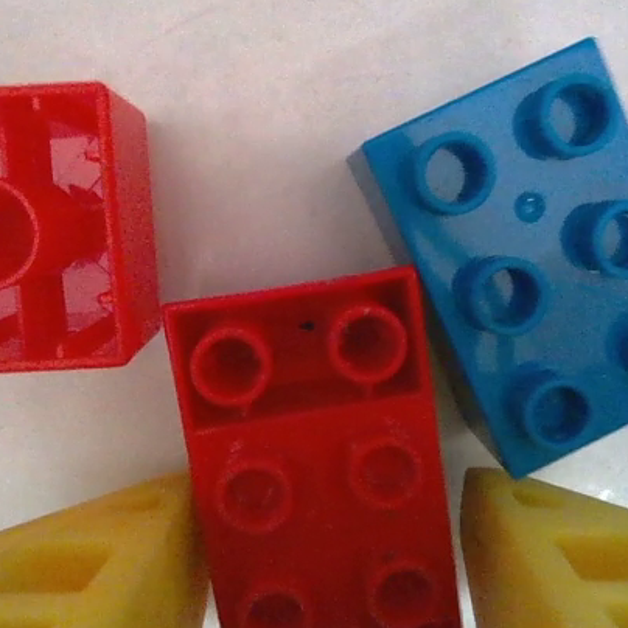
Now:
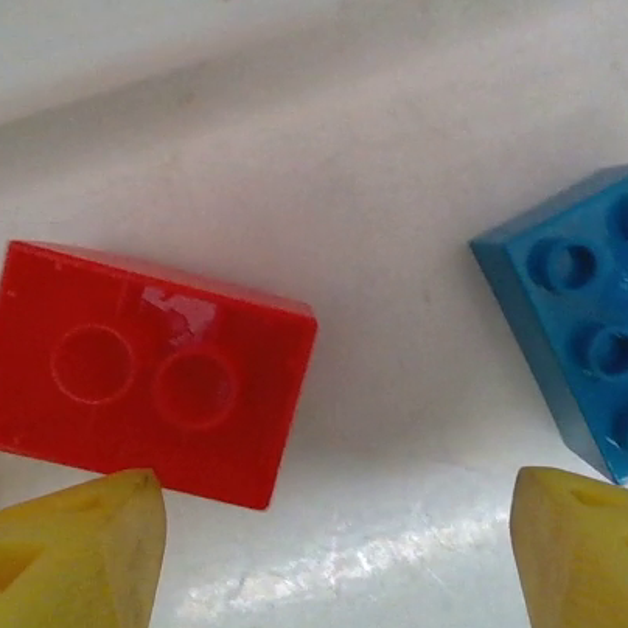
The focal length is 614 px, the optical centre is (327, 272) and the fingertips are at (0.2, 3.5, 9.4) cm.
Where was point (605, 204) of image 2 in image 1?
[507, 92]
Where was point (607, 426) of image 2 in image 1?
[497, 395]
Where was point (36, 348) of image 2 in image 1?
out of view
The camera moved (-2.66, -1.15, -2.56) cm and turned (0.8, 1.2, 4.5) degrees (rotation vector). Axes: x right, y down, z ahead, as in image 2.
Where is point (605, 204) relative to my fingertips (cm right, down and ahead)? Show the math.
In image 1: (507, 92)
Lens distortion: small
Without the rotation = (507, 92) rotated by (-0.8, -1.2, -4.5) degrees = (478, 89)
Disparity in x = 478 - 605 = -127 px
Pixels from centre = 478 - 327 = 151 px
Depth = (focal length * move right - pixels from centre * move ahead) / disparity = (614 * (-2.66) - 151 * (-2.56)) / (-127) = (-1633.24 - (-386.56)) / (-127) = -1246.68 / (-127) = 9.8 cm
Right of the camera = (x - centre x) * depth / focal length = (605 - 327) * 9.8 / 614 = 4.4 cm
Down from the camera = (y - centre y) * depth / focal length = (204 - 272) * 9.8 / 614 = -1.1 cm
From the fingertips = (right, down, depth) - fingertips = (4.4, -1.1, 9.8) - (0.2, 3.5, 9.4) = (4.2, -4.6, 0.4) cm
Would closing now pinch that exact spot? no
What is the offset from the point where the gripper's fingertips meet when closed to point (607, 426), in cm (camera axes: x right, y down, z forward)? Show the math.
In image 1: (497, 395)
Lens distortion: small
Without the rotation = (497, 395) rotated by (-0.8, -1.2, -4.5) degrees = (493, 390)
Disparity in x = 493 - 607 = -114 px
Pixels from centre = 493 - 327 = 166 px
Depth = (focal length * move right - pixels from centre * move ahead) / disparity = (614 * (-2.66) - 166 * (-2.56)) / (-114) = (-1633.24 - (-424.96)) / (-114) = -1208.28 / (-114) = 10.6 cm
Right of the camera = (x - centre x) * depth / focal length = (607 - 327) * 10.6 / 614 = 4.8 cm
Down from the camera = (y - centre y) * depth / focal length = (426 - 272) * 10.6 / 614 = 2.7 cm
From the fingertips = (right, down, depth) - fingertips = (4.8, 2.7, 10.6) - (0.2, 3.5, 9.4) = (4.6, -0.8, 1.2) cm
Would closing now pinch that exact spot? maybe
